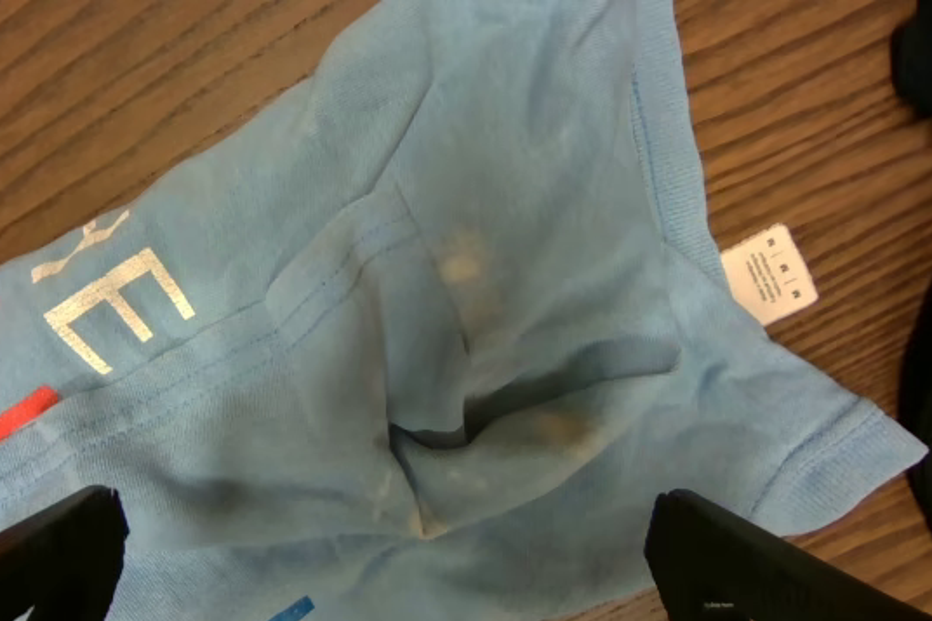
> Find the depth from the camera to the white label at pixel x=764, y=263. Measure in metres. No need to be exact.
0.17 m
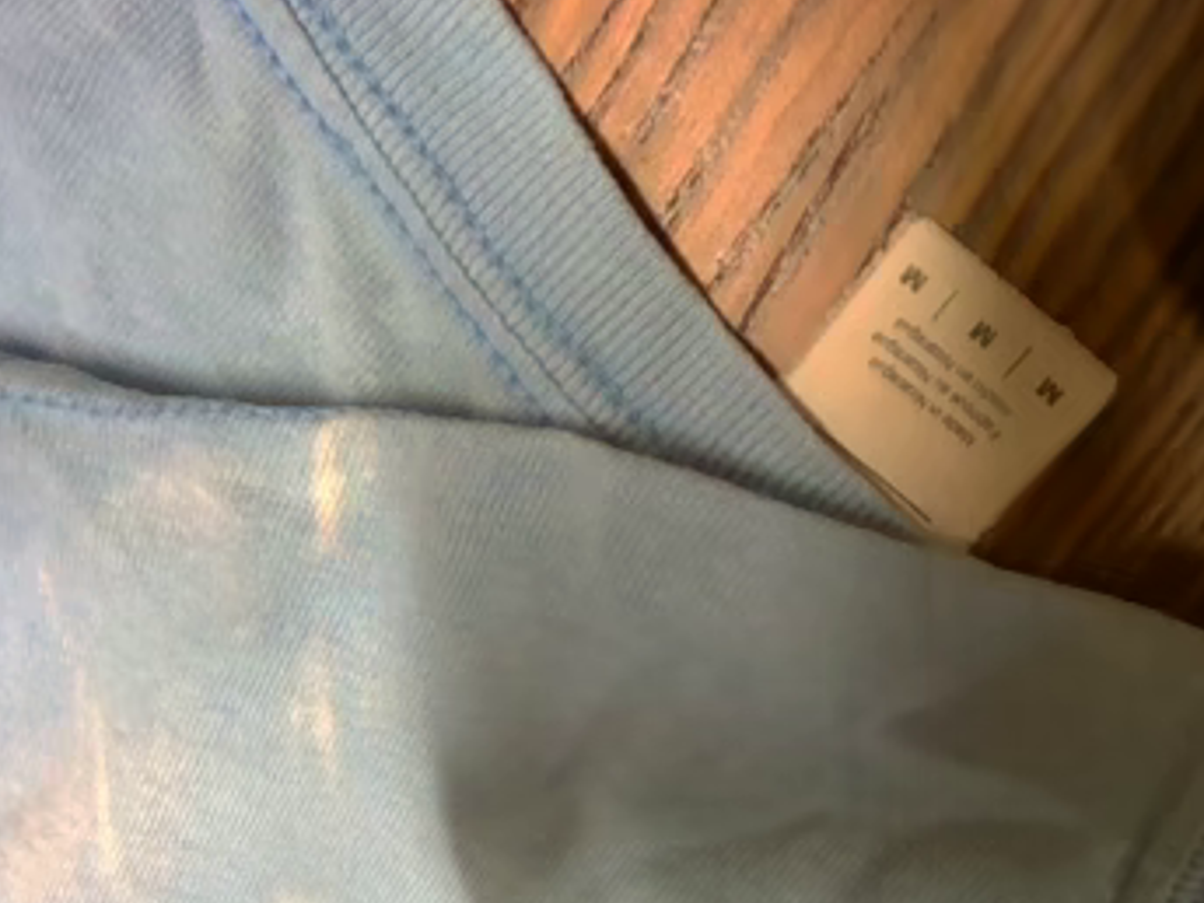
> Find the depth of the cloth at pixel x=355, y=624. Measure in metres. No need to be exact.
0.13 m
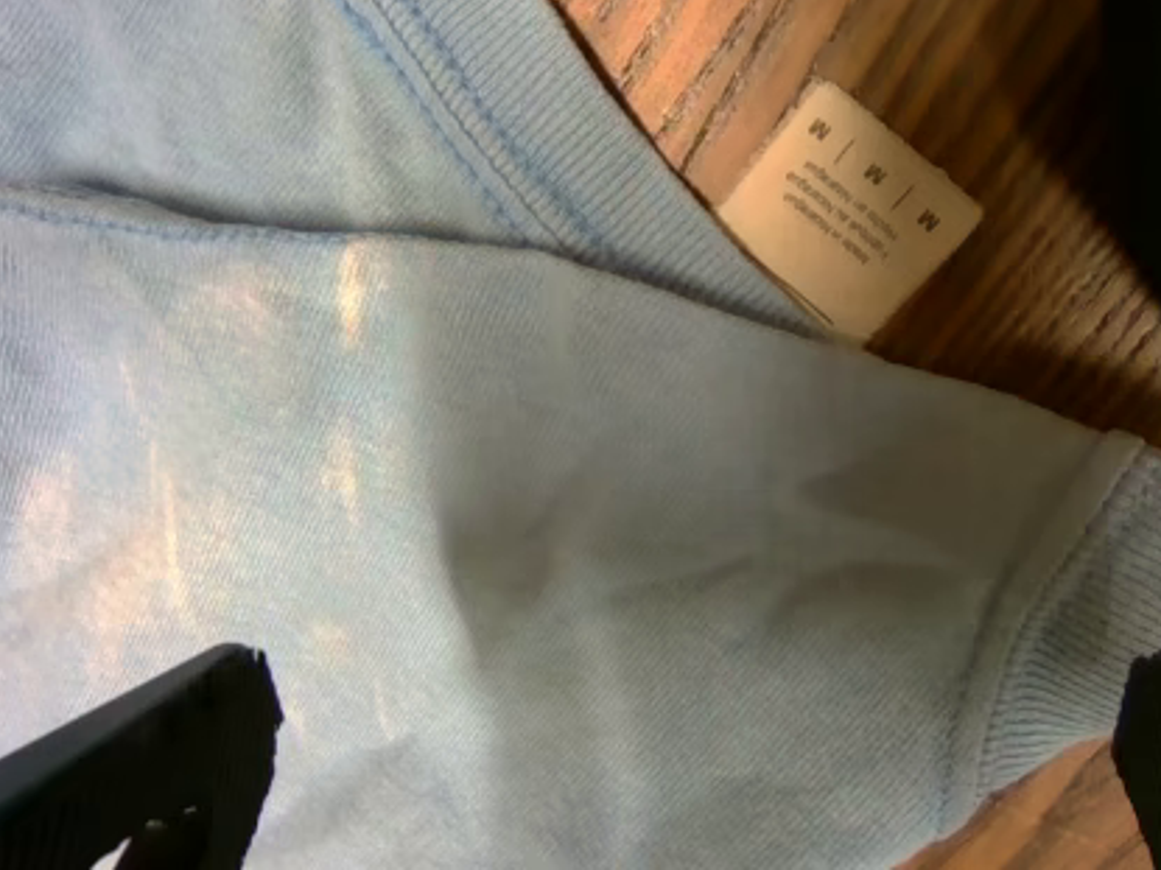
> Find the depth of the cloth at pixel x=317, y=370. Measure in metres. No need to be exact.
0.13 m
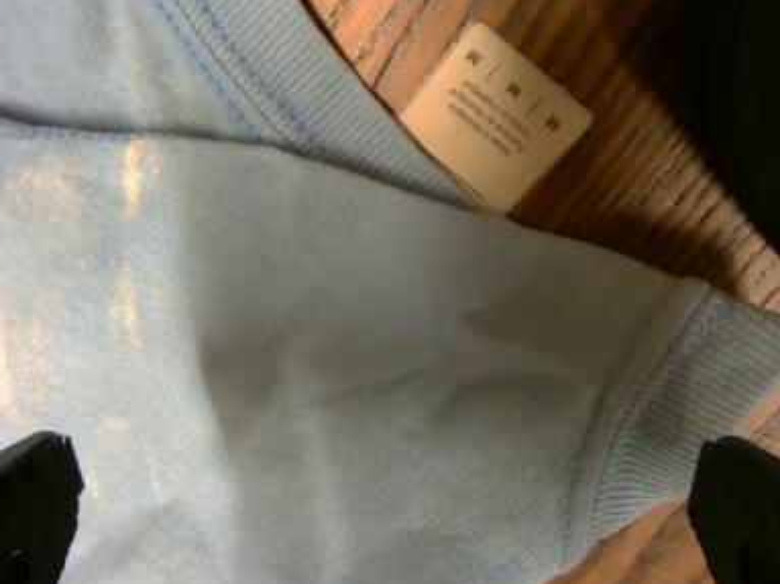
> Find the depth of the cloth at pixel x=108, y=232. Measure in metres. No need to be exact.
0.13 m
